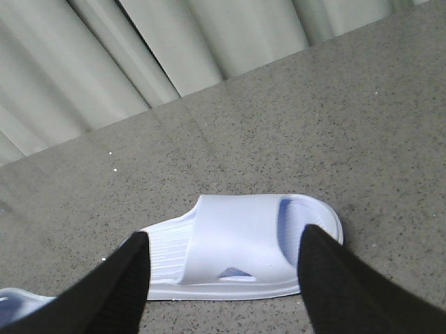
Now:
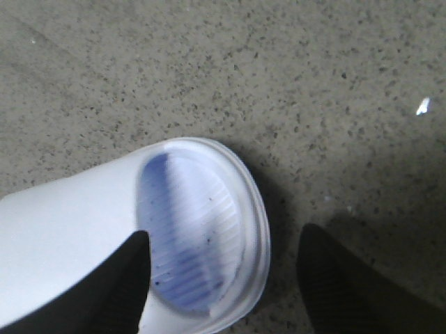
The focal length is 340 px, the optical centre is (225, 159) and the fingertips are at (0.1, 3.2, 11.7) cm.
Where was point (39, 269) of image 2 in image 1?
[225, 224]
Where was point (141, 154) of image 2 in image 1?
[278, 195]
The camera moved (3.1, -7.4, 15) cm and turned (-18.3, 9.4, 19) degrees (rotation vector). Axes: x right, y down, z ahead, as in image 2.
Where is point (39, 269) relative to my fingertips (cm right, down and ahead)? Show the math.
Match in image 1: (225, 224)
Lens distortion: small
With the camera's turn undone = (225, 224) rotated by (18.3, -9.4, -19) degrees = (173, 122)
Parallax in y = 122 - 269 = -147 px
Pixels from centre = 122 - 159 = -37 px
Depth = (focal length * move down - pixels from centre * move ahead) / parallax = (340 * (-7.4) - (-37) * 15) / (-147) = (-2516 - (-555)) / (-147) = -1961 / (-147) = 13.3 cm
Right of the camera = (x - centre x) * depth / focal length = (39 - 225) * 13.3 / 340 = -7.3 cm
Down from the camera = (y - centre y) * depth / focal length = (269 - 159) * 13.3 / 340 = 4.3 cm
From the fingertips = (right, down, depth) - fingertips = (-7.3, 4.3, 13.3) - (0.1, 3.2, 11.7) = (-7.4, 1.1, 1.6) cm
Between the fingers? no
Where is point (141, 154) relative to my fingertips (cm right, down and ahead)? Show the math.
Match in image 1: (278, 195)
Lens distortion: small
With the camera's turn undone = (278, 195) rotated by (18.3, -9.4, -19) degrees = (214, 77)
Parallax in y = 77 - 154 = -77 px
Pixels from centre = 77 - 159 = -82 px
Depth = (focal length * move down - pixels from centre * move ahead) / parallax = (340 * (-7.4) - (-82) * 15) / (-77) = (-2516 - (-1230)) / (-77) = -1286 / (-77) = 16.7 cm
Right of the camera = (x - centre x) * depth / focal length = (141 - 225) * 16.7 / 340 = -4.1 cm
Down from the camera = (y - centre y) * depth / focal length = (154 - 159) * 16.7 / 340 = -0.2 cm
From the fingertips = (right, down, depth) - fingertips = (-4.1, -0.2, 16.7) - (0.1, 3.2, 11.7) = (-4.2, -3.4, 5.0) cm
Between the fingers? no
